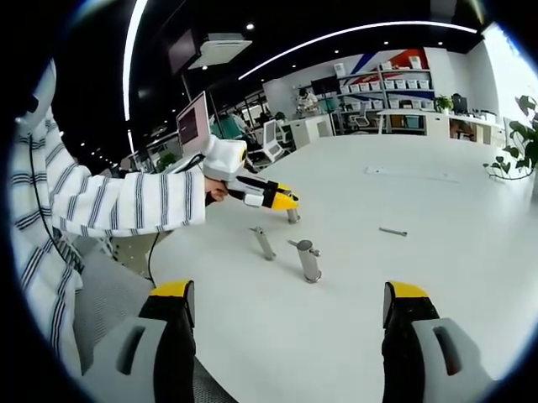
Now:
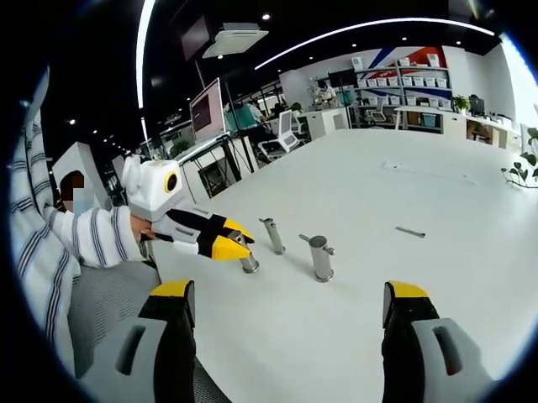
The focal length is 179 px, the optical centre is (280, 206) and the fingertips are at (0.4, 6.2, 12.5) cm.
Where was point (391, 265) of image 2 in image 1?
[376, 265]
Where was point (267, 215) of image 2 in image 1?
[256, 224]
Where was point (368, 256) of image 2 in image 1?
[354, 257]
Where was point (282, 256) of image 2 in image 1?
[273, 262]
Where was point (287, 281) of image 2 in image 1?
[278, 284]
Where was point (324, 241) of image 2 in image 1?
[310, 244]
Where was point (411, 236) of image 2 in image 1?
[394, 236]
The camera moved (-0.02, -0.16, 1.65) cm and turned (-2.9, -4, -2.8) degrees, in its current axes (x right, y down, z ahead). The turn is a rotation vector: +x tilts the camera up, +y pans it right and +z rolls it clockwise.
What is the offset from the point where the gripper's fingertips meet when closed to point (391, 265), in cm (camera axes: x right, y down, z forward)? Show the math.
Match in image 1: (376, 265)
Lens distortion: too large to triangulate
Depth by eye ≈ 19.3 cm
Right of the camera ≈ 14.5 cm
Down from the camera ≈ 7.8 cm
Offset = (right, down, depth) - fingertips = (14.5, 7.8, 19.3) - (0.4, 6.2, 12.5) = (14.1, 1.6, 6.8) cm
Between the fingers? no
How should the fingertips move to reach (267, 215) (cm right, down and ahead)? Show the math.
Match in image 1: (256, 224)
Lens distortion: small
Without the rotation = (256, 224) rotated by (2.9, 4, 2.8) degrees = (268, 214)
Parallax in x = 268 - 267 = 1 px, too small to triangulate
Depth by eye ≈ 38.8 cm
Right of the camera = (x - centre x) · depth / focal length = (267 - 280) · 38.8 / 179 = -2.8 cm
Down from the camera = (y - centre y) · depth / focal length = (215 - 206) · 38.8 / 179 = 2.0 cm
Offset = (right, down, depth) - fingertips = (-2.8, 2.0, 38.8) - (0.4, 6.2, 12.5) = (-3.2, -4.2, 26.3) cm
Between the fingers? no
